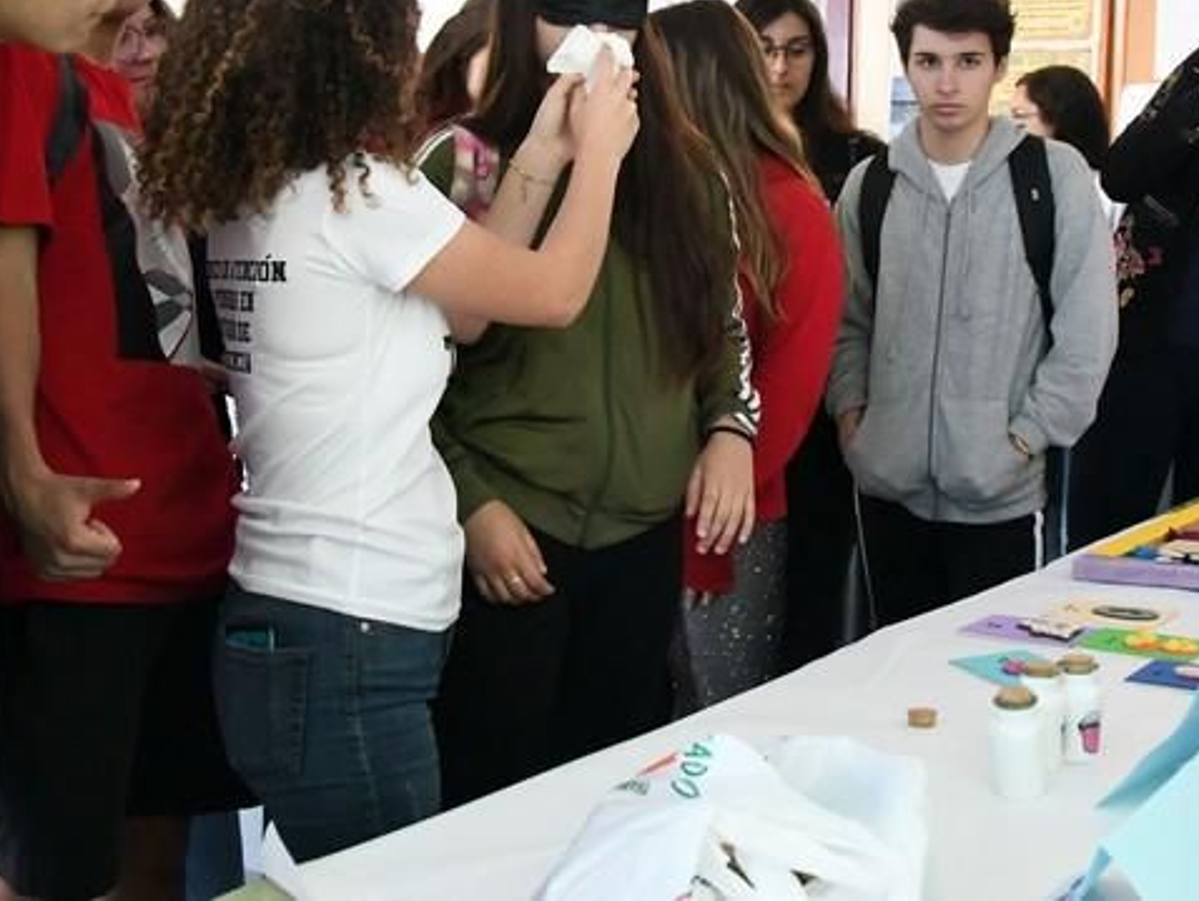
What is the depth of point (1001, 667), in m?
1.536
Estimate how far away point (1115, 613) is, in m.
1.739
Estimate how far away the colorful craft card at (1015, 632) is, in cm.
166.7
